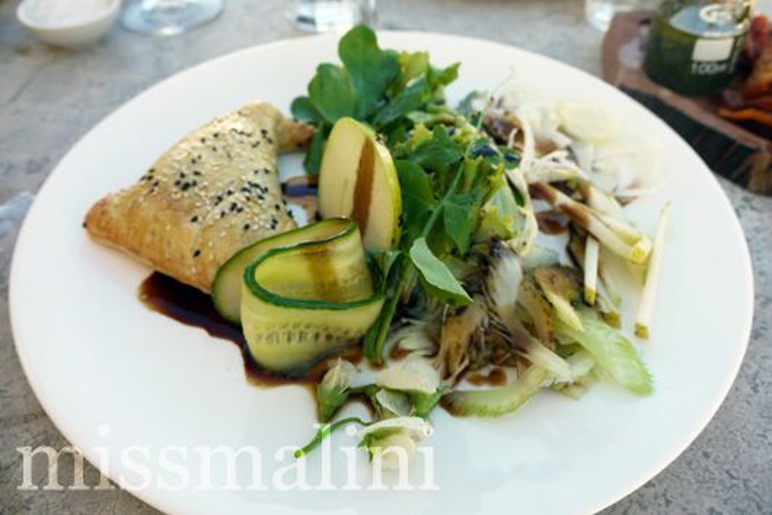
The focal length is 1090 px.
Let me know the depth of the cucumber ribbon at x=308, y=296. Approx. 372 millimetres
How far away from the viewer does the arugula leaf at x=367, y=69 sit? Approx. 451 millimetres
Tell me how far it is between the arugula leaf at x=367, y=69 and the golden brown pastry at x=204, y=195. Approx. 91 millimetres
What's the camera depth reading for the spot at x=762, y=281? Approx. 430 millimetres
Is the spot at x=685, y=77 or is the salad greens at x=478, y=245 the farther one from the camera? The spot at x=685, y=77
For this image, determine the depth of the golden brown pastry at x=204, y=195. Approx. 411 millimetres
